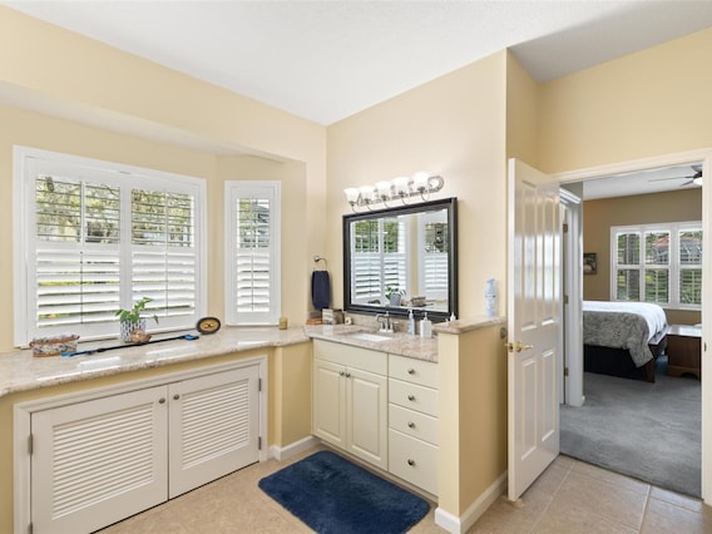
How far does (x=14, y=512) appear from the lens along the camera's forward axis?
1826 mm

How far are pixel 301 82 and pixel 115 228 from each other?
183cm

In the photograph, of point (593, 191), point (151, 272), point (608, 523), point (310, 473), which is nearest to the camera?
point (608, 523)

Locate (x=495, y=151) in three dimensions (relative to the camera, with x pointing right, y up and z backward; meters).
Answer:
(0.94, 0.78, -2.49)

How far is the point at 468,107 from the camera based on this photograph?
104 inches

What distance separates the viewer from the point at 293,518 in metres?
2.14

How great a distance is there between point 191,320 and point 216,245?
707 mm

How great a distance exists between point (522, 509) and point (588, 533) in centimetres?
34

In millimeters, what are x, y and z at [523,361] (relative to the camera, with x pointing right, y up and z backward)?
(1050, -593, -2322)

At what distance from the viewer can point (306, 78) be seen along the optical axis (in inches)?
109

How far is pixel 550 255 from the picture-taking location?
8.72 ft

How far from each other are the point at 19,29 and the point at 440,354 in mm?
2919

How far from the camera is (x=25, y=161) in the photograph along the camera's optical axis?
2.52 metres

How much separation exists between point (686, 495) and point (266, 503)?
2584 mm

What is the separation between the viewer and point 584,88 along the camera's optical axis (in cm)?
267

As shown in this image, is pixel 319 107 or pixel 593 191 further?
pixel 593 191

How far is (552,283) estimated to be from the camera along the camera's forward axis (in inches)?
106

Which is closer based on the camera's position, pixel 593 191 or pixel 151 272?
pixel 151 272

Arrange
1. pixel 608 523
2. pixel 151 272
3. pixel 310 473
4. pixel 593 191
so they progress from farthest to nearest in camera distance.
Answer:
pixel 593 191, pixel 151 272, pixel 310 473, pixel 608 523

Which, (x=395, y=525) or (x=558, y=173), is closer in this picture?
(x=395, y=525)

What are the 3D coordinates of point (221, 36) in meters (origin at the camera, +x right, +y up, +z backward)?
(-0.83, 1.42, -2.31)

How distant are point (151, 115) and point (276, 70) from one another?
0.91 metres

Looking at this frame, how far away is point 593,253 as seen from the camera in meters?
7.18
